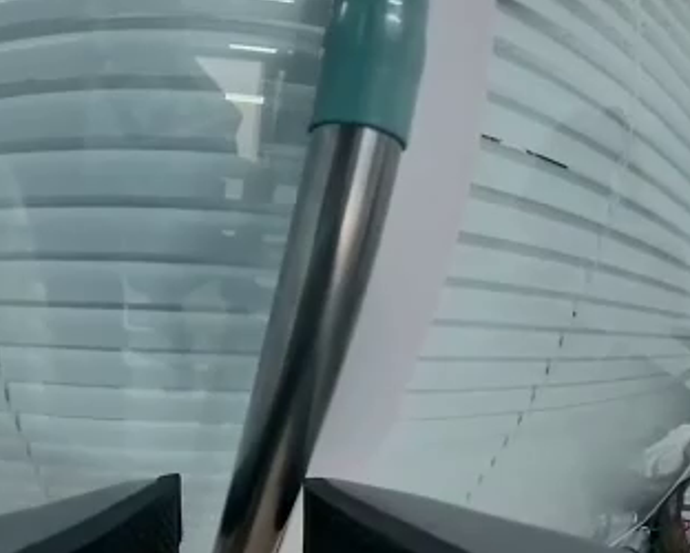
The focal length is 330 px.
Check whether the distance from the camera to point [273, 447] is below 1.4 in.
no
Which of these is closer to the viewer: point [120, 171] or point [257, 425]? Tell me briefly.
Point [257, 425].
How far is point [374, 200] from me, looking through this camera in inches? Roughly is fine. Answer in a sentence.
The depth is 3 in.
What depth does the camera see point [45, 136] at in inches? Roughly is fine. Tell me briefly.
About 3 in.
Taking depth into account, what's the distance between point [273, 447] and point [120, 171] in inches? Roughly is fine. Tell me briefly.
Approximately 4 in.
How far off is point [326, 266] from whoever took this picture in inches? Roughly is fine. Tell me briefly.
Around 3 in.
Work out how far point [257, 425] is from point [45, 136]. Measure in inches. Roughly is fine. Tell me briefly.
Roughly 5 in in a straight line.
